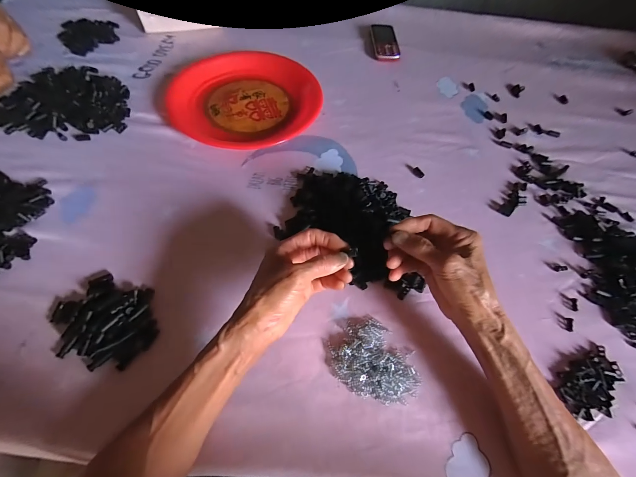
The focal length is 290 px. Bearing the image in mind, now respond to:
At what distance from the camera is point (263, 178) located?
0.452 meters

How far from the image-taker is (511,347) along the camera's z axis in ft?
0.894

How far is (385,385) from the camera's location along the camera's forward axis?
312 millimetres

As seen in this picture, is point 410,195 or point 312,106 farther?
point 312,106

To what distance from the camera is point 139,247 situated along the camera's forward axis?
38.3cm

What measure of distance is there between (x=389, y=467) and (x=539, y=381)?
165mm

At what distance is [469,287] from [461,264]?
0.023 meters

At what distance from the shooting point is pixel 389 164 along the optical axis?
1.584ft

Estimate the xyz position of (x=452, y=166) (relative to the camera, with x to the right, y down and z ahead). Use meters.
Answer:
(0.223, -0.119, 0.487)

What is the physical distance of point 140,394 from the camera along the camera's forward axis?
307 mm

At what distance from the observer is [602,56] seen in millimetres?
637

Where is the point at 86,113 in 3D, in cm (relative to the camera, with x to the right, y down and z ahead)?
(-38.7, -20.9, 49.2)

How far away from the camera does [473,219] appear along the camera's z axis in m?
0.427

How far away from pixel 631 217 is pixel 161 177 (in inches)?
28.12

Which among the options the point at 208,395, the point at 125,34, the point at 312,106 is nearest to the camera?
the point at 208,395

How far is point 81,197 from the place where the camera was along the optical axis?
422 mm

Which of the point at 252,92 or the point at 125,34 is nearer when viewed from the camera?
the point at 252,92

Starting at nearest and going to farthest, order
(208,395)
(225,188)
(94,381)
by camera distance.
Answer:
(208,395) < (94,381) < (225,188)

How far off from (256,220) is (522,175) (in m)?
0.428

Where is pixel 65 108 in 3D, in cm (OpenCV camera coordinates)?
(-42.5, -21.8, 49.5)

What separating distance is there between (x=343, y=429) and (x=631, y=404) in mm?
324

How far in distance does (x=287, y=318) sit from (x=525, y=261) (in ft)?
1.105

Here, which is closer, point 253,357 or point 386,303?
point 253,357
